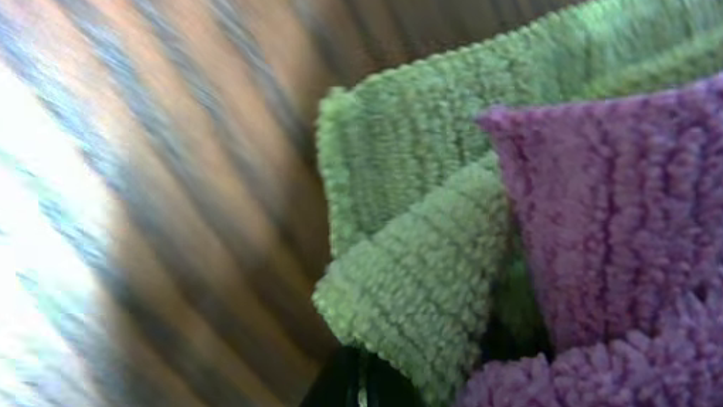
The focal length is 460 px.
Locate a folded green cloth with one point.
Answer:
[420,220]

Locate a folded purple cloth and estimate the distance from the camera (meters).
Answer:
(668, 236), 0.089 meters

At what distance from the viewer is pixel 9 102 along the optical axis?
2.66 inches

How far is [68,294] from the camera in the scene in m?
0.076

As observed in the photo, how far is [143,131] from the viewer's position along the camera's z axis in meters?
0.076

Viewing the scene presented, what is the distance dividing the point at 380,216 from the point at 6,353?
69 mm

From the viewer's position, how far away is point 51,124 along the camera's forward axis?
7.0 cm

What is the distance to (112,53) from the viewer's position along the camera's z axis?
0.234ft

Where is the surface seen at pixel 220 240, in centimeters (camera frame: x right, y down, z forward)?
(-2.6, 0.7, 8.5)

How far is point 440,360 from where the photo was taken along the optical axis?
0.088 m

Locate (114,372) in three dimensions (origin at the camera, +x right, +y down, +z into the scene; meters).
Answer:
(-0.045, 0.031, 0.082)

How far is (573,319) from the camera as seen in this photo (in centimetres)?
9.4

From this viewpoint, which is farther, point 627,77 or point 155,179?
point 627,77

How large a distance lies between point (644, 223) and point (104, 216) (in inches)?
3.86

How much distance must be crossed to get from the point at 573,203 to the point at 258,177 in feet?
0.200

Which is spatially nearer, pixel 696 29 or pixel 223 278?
pixel 223 278

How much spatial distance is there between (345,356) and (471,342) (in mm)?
26

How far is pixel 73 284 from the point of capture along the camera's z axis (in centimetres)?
7.6
